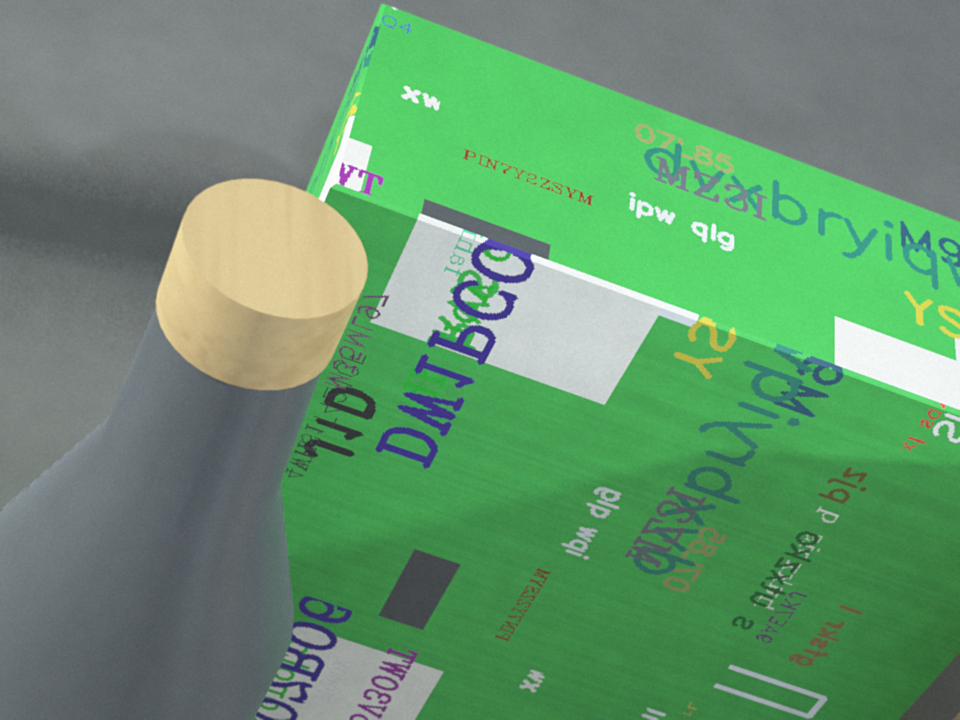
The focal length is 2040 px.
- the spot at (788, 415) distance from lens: 39.8 centimeters.
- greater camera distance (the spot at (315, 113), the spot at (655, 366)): The spot at (315, 113).
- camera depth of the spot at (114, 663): 35.5 centimeters.
